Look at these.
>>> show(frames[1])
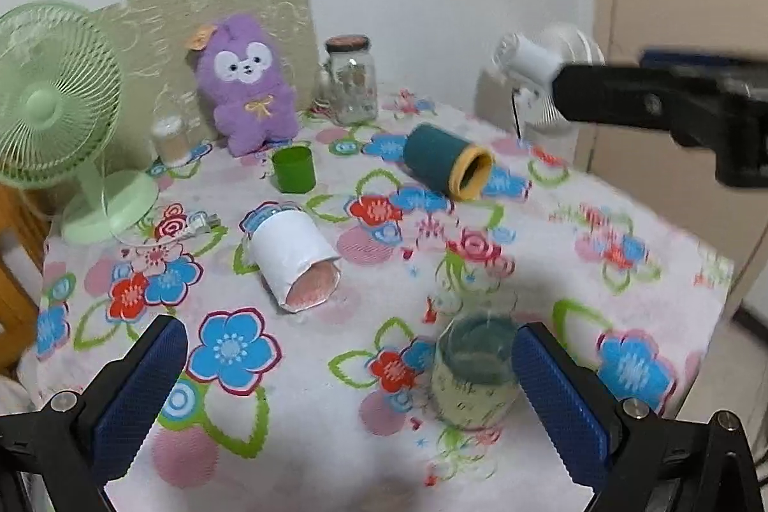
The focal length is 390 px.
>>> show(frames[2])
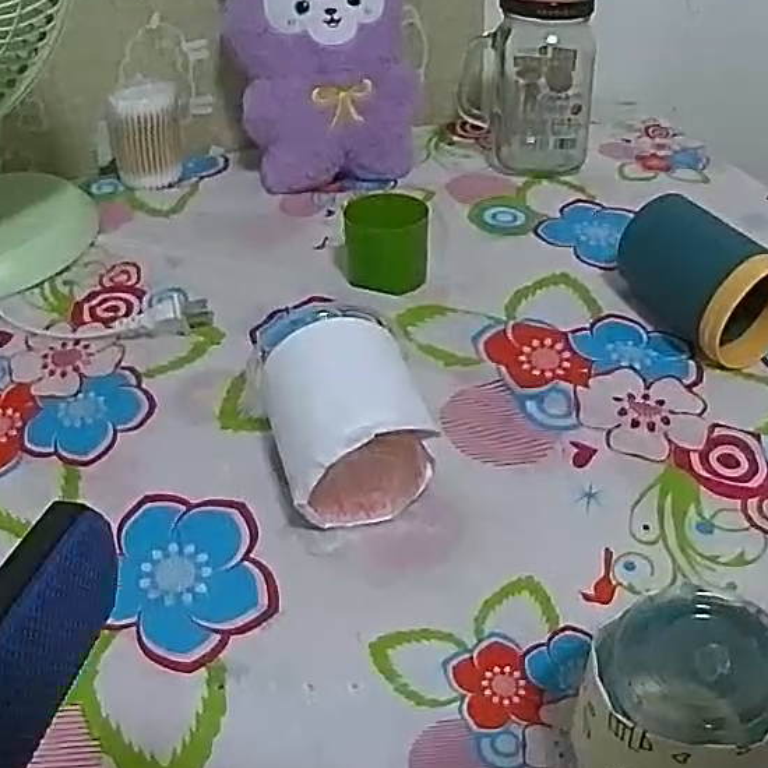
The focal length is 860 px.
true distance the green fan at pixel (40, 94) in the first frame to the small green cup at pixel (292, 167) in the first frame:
12.3 inches
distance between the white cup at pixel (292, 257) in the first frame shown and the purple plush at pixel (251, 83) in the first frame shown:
13.7 inches
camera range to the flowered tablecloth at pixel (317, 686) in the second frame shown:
11.3 inches
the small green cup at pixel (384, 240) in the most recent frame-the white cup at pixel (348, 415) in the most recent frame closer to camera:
the white cup
